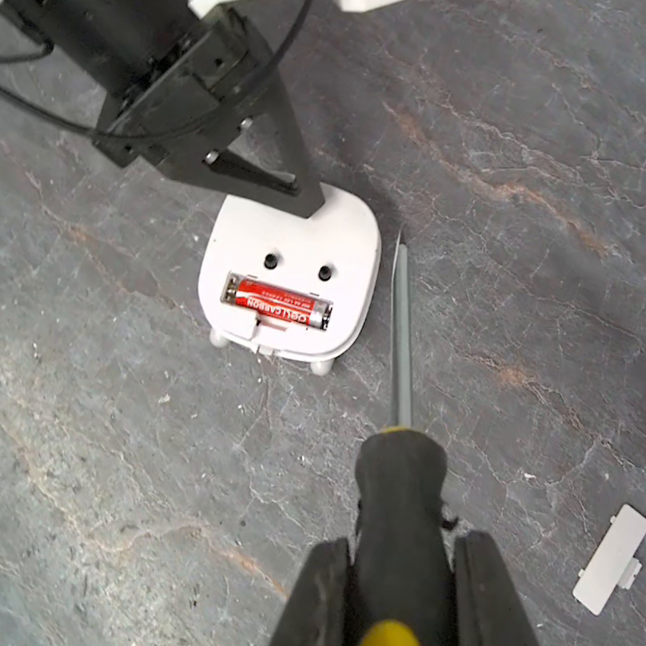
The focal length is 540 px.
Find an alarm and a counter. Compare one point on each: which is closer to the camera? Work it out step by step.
Alarm: at (349, 263), depth ≈ 29.4 cm
Counter: at (641, 311), depth ≈ 34.8 cm
Comparison: 29.4 < 34.8
Closer to the camera: alarm
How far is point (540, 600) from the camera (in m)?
0.302
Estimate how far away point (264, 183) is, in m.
0.263
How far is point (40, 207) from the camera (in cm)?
31.7
